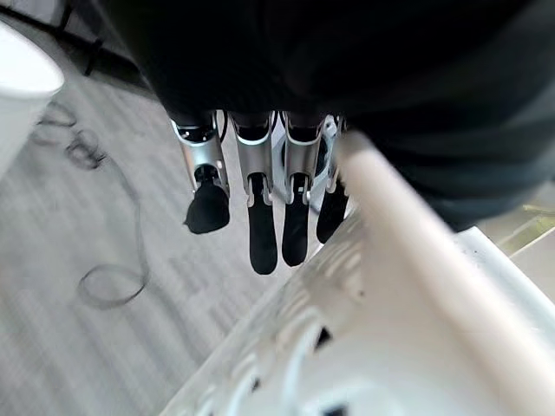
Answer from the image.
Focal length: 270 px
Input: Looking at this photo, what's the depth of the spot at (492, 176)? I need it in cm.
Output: I'd say 6.7 cm.
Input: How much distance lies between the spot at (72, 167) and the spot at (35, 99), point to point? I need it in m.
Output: That's roughly 0.392 m.
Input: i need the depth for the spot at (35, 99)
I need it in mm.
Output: About 598 mm from the camera.
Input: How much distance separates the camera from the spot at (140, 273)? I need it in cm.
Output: Roughly 82.4 cm.
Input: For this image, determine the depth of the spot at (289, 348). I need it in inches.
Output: Its depth is about 3.1 in.
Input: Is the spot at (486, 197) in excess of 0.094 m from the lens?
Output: No.
